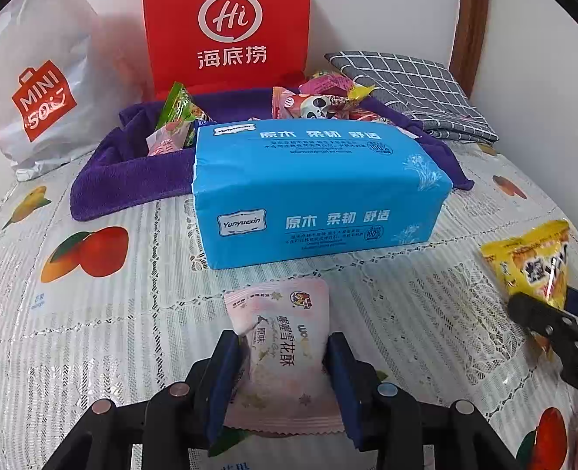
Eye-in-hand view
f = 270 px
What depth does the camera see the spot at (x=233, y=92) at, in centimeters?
Its depth is about 34 centimeters.
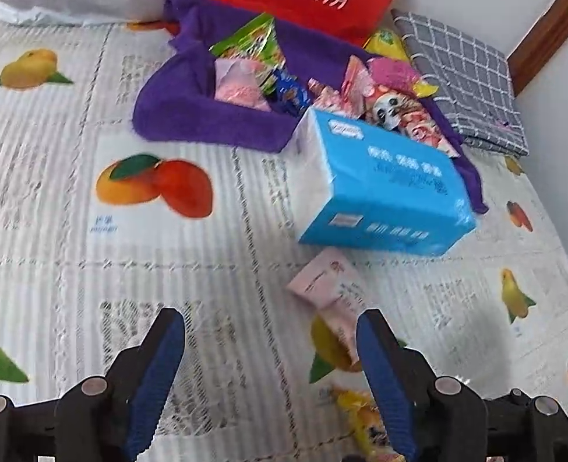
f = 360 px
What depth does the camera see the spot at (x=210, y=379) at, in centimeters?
Its depth is about 18 centimeters.
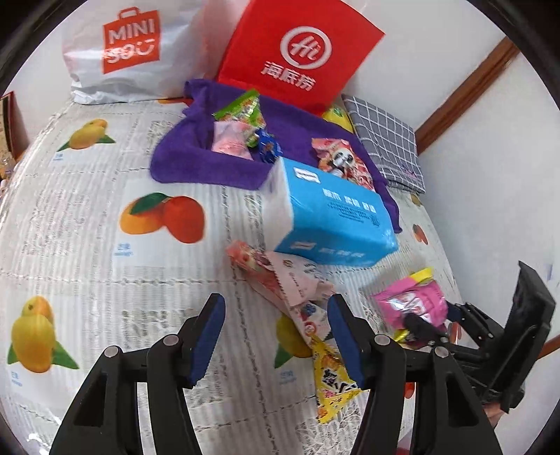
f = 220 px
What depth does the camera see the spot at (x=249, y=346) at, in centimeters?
Its depth is about 16 centimeters.
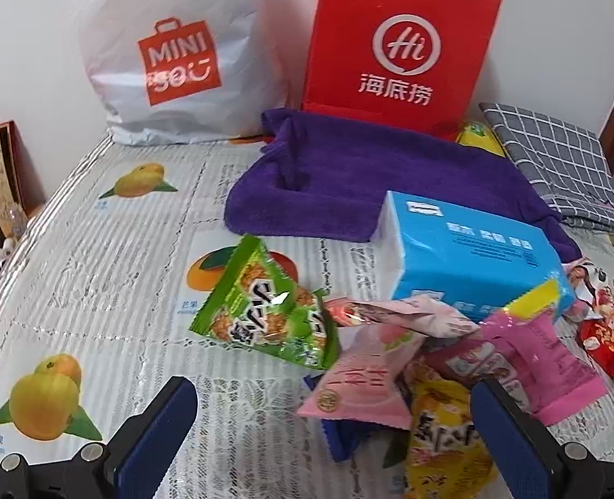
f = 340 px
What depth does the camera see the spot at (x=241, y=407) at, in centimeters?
Its depth is about 17 centimeters.
